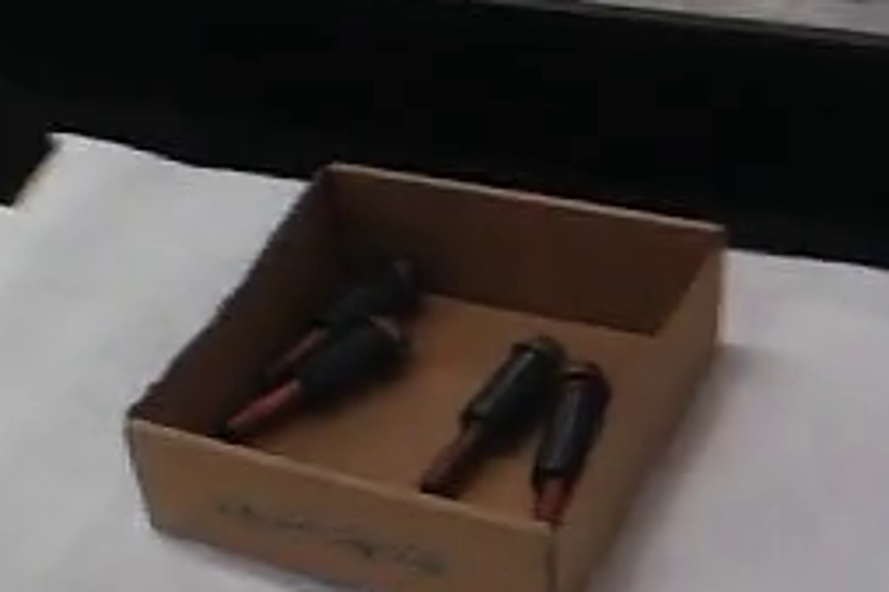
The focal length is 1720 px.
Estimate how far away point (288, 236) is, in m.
0.618
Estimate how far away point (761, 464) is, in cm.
55.7
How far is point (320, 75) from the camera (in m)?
0.745
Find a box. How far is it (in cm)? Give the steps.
Location: (348, 523)
Edges: (211, 320), (670, 447)
Span in the image = sqrt((670 - 211)^2 + (447 - 320)^2) = 476 px
Actual span ≈ 16.0 cm
Depth = focal length * actual span / span in the image = 1720 * 16.0 / 476 = 57.8 cm
